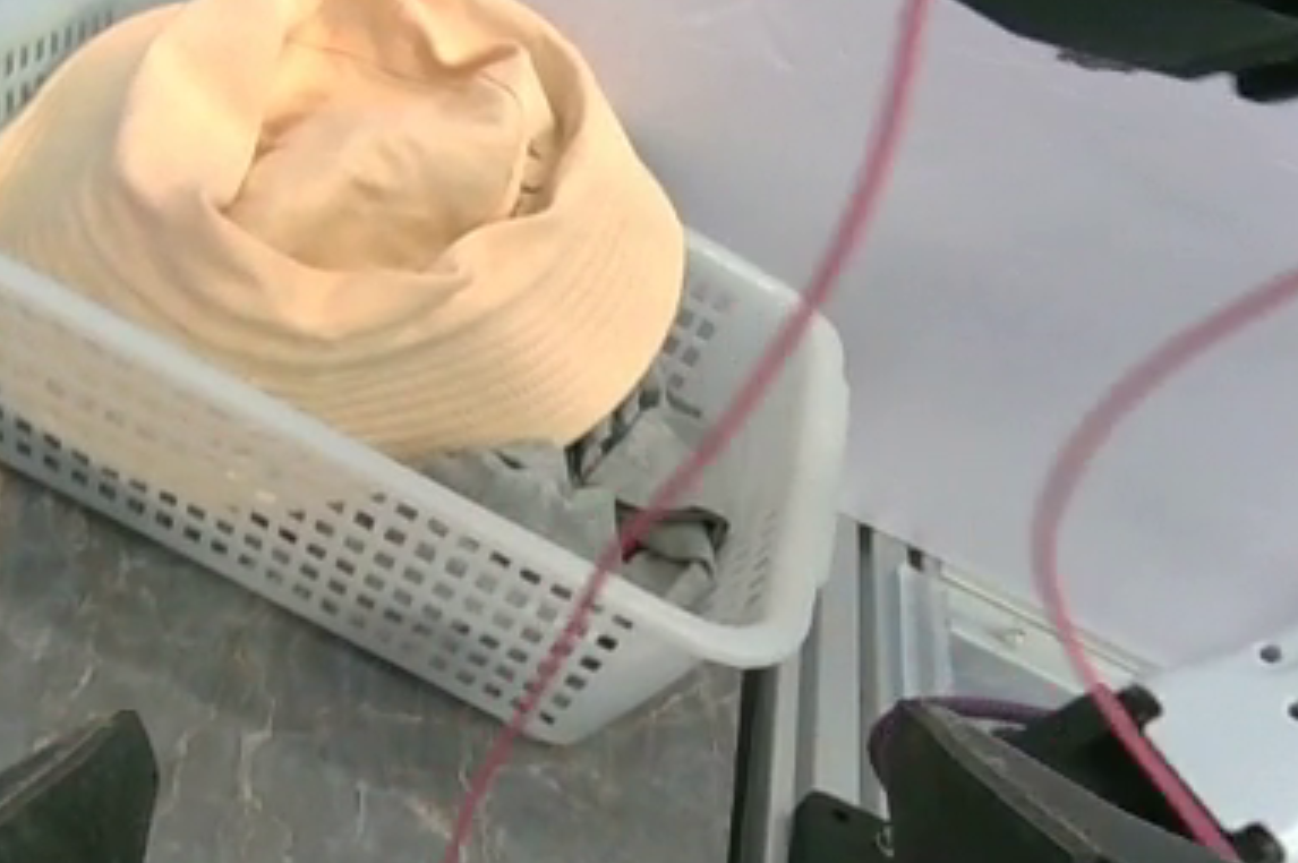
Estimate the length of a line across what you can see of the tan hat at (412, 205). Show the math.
Actual span ≈ 23.3 cm
Edge pixels: (97, 41), (663, 336)
Span in the image = √((663 − 97)² + (336 − 41)²) = 638 px
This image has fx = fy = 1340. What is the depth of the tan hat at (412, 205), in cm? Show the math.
Depth = focal length × actual span ÷ span in the image = 1340 × 23.3 ÷ 638 = 48.9 cm
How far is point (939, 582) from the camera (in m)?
0.68
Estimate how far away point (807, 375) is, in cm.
54.7
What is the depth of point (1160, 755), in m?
0.34
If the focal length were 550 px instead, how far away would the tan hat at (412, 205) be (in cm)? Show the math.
Depth = focal length × actual span ÷ span in the image = 550 × 23.3 ÷ 638 = 20.1 cm
